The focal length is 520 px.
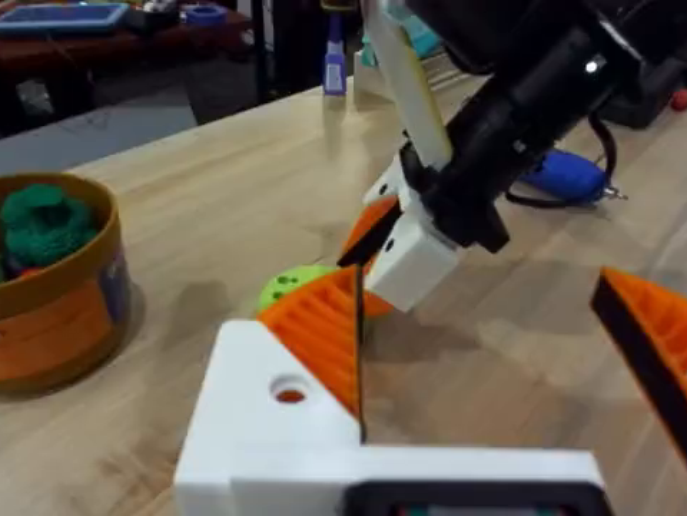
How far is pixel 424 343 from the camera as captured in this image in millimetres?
396

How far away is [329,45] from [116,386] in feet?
1.928

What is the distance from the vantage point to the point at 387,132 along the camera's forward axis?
0.702 metres

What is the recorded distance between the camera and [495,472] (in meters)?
0.083

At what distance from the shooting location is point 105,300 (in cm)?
34.5

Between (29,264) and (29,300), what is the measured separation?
71 millimetres

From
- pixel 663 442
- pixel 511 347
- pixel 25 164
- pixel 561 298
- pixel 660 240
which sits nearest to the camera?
pixel 663 442

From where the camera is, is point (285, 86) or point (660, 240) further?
point (285, 86)

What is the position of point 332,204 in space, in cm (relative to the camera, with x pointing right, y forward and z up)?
(-1.1, 55.1, 5.7)

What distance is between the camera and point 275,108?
0.757 m

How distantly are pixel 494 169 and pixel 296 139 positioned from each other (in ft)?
1.346

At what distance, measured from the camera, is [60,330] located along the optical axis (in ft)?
1.062

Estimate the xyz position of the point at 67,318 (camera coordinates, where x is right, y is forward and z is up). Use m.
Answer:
(-0.168, 0.323, -0.037)

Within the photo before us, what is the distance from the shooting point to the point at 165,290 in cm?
43.8

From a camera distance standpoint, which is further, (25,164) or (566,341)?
(25,164)

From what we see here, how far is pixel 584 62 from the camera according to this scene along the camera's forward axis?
27.3 centimetres

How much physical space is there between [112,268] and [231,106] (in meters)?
2.806

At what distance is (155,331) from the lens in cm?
40.0

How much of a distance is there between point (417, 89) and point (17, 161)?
1355 millimetres

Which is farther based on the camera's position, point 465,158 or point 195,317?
point 195,317

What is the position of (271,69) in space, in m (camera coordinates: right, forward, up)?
(-0.377, 2.748, 0.985)

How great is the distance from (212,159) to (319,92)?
26.4 cm

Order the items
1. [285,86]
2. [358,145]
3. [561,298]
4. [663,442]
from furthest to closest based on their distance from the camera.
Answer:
[285,86] > [358,145] > [561,298] > [663,442]
